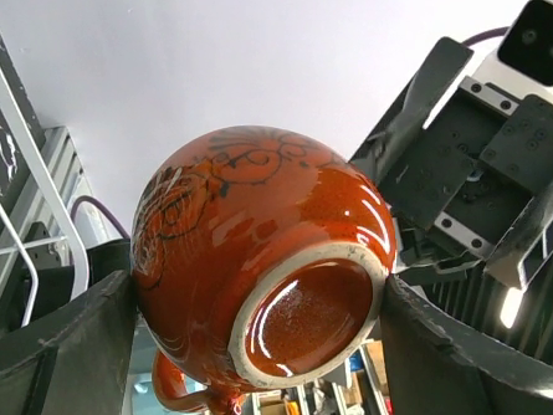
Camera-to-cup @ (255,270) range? 11.6 cm
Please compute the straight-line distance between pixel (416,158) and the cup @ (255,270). 20.0 cm
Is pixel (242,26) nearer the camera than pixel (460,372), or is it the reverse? Pixel (460,372)
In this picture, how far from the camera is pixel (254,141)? 13.9 cm
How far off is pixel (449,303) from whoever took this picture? 448.6 cm
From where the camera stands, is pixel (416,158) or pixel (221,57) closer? Pixel (416,158)
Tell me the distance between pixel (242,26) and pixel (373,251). 60.7 cm
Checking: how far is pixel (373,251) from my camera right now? 13.2 cm
